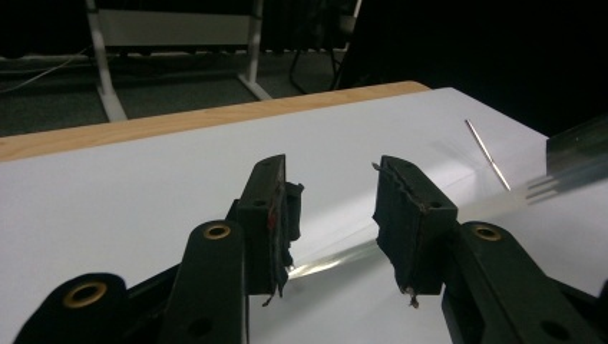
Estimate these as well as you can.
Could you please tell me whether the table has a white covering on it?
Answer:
Yes, a white covering lies over the table.
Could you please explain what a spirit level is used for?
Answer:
A spirit level is used to check whether a surface is perfectly horizontal or vertical.
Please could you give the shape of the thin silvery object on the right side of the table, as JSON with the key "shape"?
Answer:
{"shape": "long, thin and straight"}
farther from camera: the strip near (330, 264) or the spot near (485, 151)?
Answer:
spot near (485, 151)
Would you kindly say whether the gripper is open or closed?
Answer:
It is open.
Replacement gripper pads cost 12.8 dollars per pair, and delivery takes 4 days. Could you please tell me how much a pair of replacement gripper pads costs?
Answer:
A pair of replacement gripper pads costs 12.8 dollars.
What's the extra depth of the spot at pixel (347, 36) beyond the spot at pixel (13, 168)? Measure in inches. Round it. Digits only.
Answer:
55
